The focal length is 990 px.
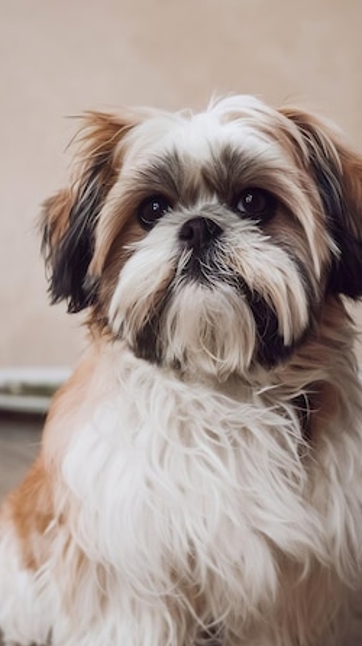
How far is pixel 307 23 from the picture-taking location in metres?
5.19

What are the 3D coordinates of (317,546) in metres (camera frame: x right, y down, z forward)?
(0.17, 0.28, 1.26)

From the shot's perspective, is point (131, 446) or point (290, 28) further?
point (290, 28)

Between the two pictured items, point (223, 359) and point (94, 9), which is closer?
point (223, 359)

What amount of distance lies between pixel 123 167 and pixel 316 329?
1.03ft

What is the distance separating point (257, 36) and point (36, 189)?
1.40 m

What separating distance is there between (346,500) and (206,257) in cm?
38

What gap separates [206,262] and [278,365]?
6.4 inches

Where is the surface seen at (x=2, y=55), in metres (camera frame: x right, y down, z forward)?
(-0.84, -1.25, 4.68)

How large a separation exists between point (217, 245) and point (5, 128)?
3757 mm

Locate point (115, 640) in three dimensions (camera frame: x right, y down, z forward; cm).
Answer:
(-9, 43, 133)

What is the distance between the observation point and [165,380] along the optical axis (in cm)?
125

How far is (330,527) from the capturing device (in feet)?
4.16

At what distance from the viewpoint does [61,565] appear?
1.34 m

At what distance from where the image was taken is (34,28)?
15.5 feet

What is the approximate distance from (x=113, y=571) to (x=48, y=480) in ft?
0.58

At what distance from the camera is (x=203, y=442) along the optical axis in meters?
1.26

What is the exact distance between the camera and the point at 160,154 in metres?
1.19

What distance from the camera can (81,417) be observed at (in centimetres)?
131

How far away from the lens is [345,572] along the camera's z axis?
1325mm

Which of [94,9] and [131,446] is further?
[94,9]
